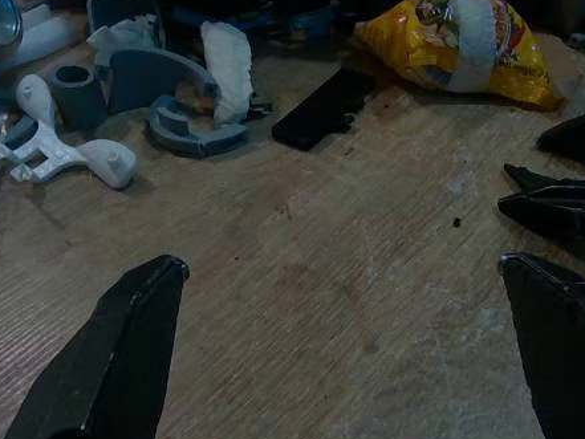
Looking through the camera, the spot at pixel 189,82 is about 12.3 inches away.
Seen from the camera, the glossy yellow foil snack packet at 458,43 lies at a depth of 12.2 inches.
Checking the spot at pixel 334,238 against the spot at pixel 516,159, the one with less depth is the spot at pixel 334,238.
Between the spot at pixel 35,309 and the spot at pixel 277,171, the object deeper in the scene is the spot at pixel 277,171.
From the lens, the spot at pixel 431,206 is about 10.1 inches away.
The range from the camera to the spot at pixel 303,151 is 11.5 inches.
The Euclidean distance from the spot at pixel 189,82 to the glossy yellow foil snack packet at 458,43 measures 6.2 inches.
